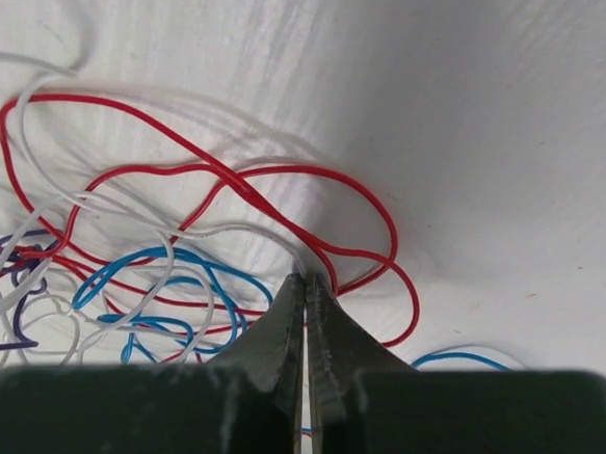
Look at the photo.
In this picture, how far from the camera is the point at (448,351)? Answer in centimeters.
about 16.5 centimeters
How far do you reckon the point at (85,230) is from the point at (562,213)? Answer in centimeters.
about 14.9 centimeters
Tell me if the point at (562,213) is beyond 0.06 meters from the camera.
yes
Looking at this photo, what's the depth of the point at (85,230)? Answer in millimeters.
about 158 millimeters
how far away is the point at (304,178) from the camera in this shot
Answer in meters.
about 0.119 meters
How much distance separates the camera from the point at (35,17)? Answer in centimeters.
about 10.1 centimeters
